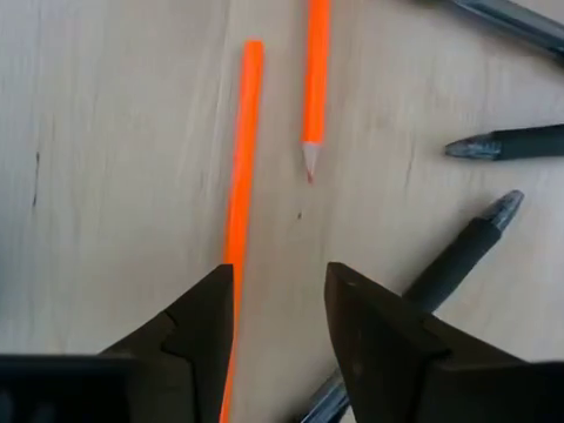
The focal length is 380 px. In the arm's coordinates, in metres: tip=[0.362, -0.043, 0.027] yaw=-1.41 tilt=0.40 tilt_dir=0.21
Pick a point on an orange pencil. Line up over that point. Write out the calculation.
Orange pencil: at (236, 229)
Where the gripper would land: (265, 271)
Error right in the image ≈ -0.010 m
Error up in the image ≈ 0.015 m
Image right, in the arm's axes = (cos(yaw), sin(yaw)) = (cos(-1.41), sin(-1.41)) = (0.160, -0.987)
Image up, in the arm's axes = (-sin(yaw), cos(yaw)) = (0.987, 0.160)
Move = error right × image right + error up × image up = -0.010 × (0.160, -0.987) + 0.015 × (0.987, 0.160) = (0.013, 0.012) m
Target = tip + move = (0.362, -0.043) + (0.013, 0.012) = (0.375, -0.031) m
Distance to move = √(0.013² + 0.012²) = 0.018 m
Lined up already (within 0.02 m)? 0.018 < 0.02, so yes
